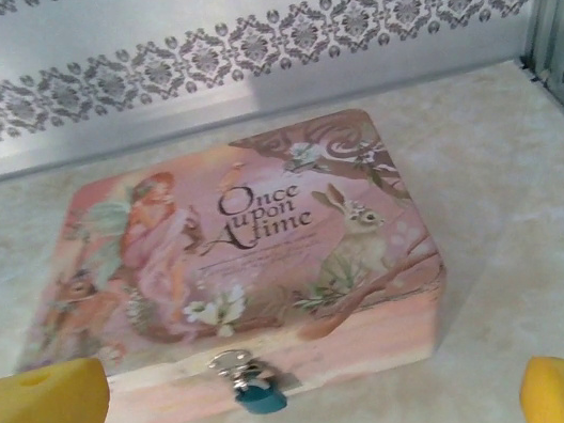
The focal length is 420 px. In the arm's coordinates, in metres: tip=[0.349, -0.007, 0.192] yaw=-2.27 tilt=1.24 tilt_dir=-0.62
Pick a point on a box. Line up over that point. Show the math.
Box: at (280, 245)
Spot straight below the gripper: below the image
Gap right in the image ≈ -0.040 m
Gap up in the image ≈ 0.128 m
Image right, in the arm's axes = (cos(yaw), sin(yaw)) = (cos(-2.27), sin(-2.27)) = (-0.644, -0.765)
Image up, in the arm's axes = (-sin(yaw), cos(yaw)) = (0.765, -0.644)
Move = gap right × image right + gap up × image up = -0.040 × (-0.644, -0.765) + 0.128 × (0.765, -0.644) = (0.124, -0.052) m
Target = tip + move = (0.349, -0.007) + (0.124, -0.052) = (0.473, -0.059) m
Distance to move = √(0.124² + (-0.052)²) = 0.134 m
Lined up before moving (within 0.02 m)? 0.134 ≥ 0.02, so no
